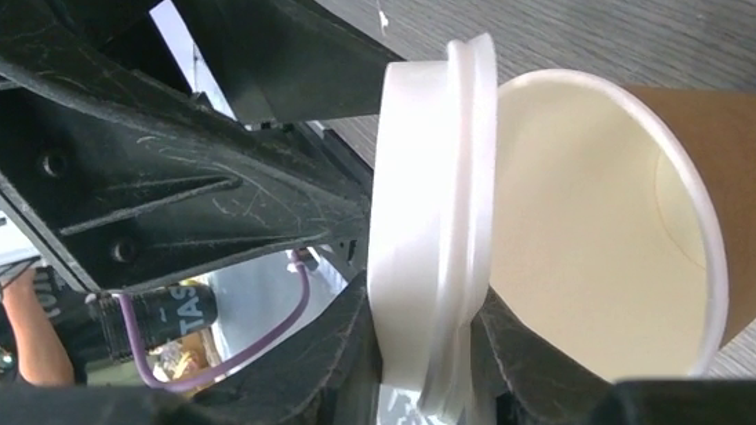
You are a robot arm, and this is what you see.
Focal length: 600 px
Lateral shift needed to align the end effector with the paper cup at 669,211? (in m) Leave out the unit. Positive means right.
0.089

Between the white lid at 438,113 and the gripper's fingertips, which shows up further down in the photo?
the gripper's fingertips

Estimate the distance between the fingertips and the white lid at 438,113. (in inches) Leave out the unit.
1.8

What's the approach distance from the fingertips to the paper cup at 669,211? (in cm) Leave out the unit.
5.6

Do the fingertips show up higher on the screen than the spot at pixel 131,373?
yes

